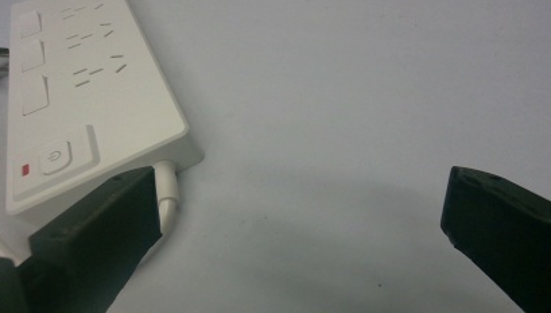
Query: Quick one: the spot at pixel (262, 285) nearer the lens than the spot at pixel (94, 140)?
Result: Yes
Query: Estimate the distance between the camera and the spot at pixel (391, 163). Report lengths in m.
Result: 0.147
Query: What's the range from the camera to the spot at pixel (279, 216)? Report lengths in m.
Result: 0.137
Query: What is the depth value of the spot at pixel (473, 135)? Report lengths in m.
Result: 0.153
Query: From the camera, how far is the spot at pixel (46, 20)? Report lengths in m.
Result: 0.215
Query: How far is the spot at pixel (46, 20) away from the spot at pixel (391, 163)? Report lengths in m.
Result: 0.261
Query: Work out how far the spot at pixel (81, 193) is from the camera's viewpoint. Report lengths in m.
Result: 0.134
